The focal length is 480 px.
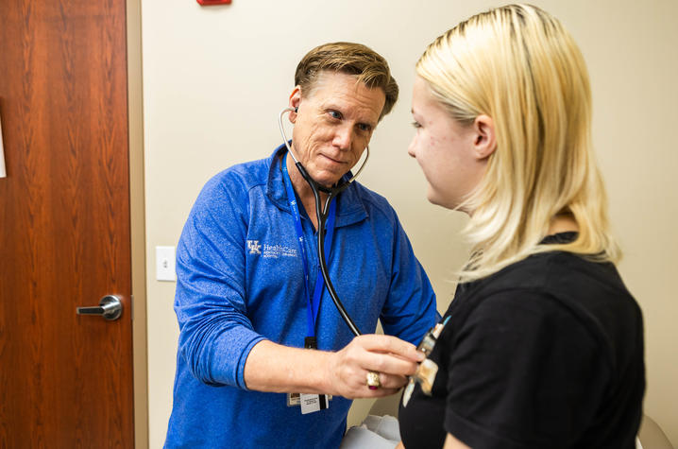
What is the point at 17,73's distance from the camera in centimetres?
176

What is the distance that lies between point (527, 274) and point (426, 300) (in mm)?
767

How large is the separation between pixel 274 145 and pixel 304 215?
541 mm

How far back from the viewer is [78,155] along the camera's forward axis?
1738 mm

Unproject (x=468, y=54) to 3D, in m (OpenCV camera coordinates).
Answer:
(0.18, -0.24, 0.66)

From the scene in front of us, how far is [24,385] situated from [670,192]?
2326mm

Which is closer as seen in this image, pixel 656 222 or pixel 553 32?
pixel 553 32

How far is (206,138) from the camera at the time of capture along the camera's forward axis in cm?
169

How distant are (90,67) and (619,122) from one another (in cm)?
176

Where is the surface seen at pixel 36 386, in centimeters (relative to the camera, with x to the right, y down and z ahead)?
(-115, 62, 182)

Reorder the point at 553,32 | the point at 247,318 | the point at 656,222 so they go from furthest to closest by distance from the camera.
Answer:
the point at 656,222
the point at 247,318
the point at 553,32

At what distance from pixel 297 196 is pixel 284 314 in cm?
29

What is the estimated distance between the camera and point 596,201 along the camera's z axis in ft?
2.20

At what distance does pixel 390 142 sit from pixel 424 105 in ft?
2.71

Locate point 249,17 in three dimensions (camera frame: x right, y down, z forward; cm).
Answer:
(-30, -70, 162)

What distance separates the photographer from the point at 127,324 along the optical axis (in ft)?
5.71

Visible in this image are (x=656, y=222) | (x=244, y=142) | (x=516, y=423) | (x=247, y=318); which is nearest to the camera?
(x=516, y=423)

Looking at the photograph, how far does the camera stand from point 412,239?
1575mm

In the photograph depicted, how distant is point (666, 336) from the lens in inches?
55.0

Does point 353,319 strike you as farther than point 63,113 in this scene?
No

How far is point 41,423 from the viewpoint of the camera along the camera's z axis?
183 centimetres

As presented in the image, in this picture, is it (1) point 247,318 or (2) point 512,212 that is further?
(1) point 247,318

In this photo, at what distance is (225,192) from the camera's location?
1112 mm
